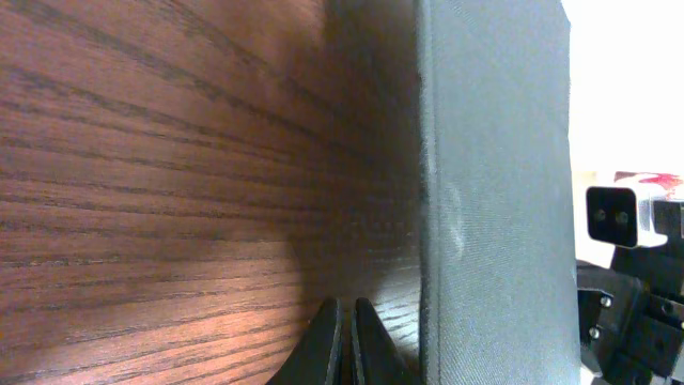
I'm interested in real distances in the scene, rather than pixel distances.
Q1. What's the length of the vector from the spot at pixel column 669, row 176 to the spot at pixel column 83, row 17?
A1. My estimate is 132.9 cm.

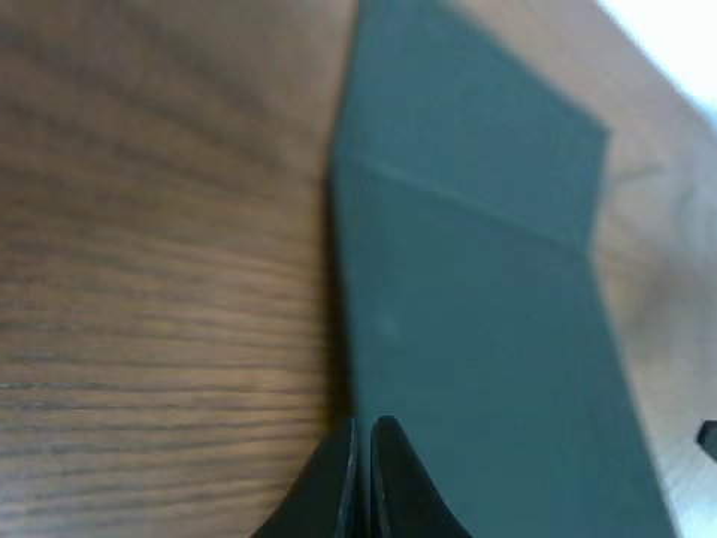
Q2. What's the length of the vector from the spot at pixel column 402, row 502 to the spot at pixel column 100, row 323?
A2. My estimate is 10.0 cm.

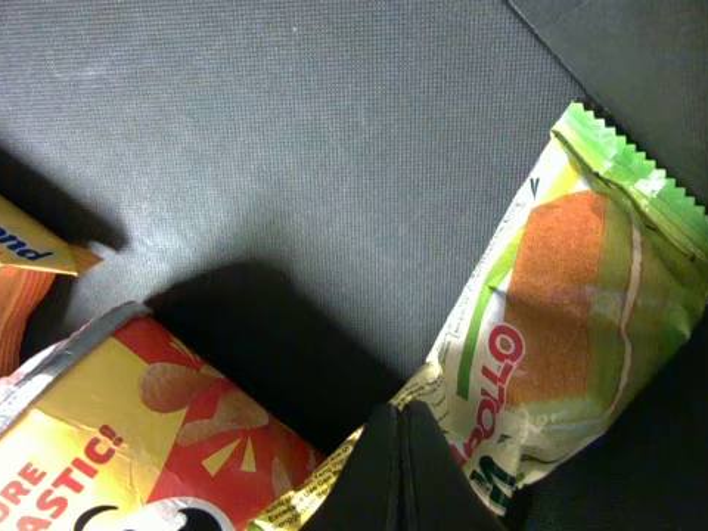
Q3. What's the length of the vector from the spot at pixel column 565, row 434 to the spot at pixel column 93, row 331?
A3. My estimate is 9.9 cm.

